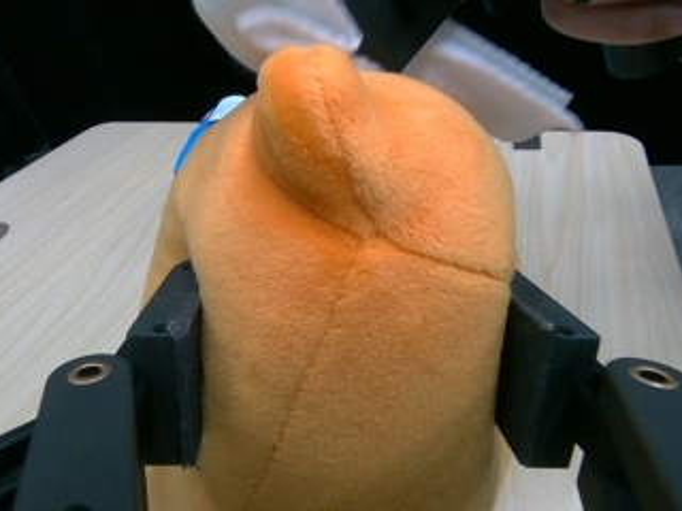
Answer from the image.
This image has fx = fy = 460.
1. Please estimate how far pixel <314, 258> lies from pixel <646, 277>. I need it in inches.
around 10.5in
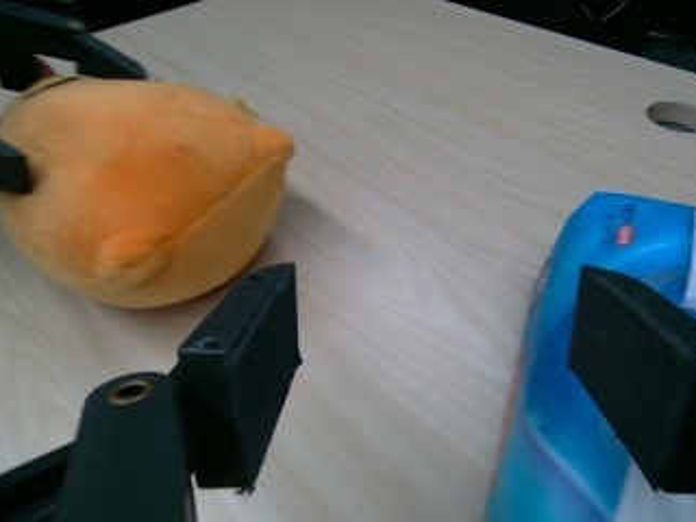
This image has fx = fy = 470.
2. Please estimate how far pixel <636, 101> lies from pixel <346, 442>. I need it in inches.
around 14.3in
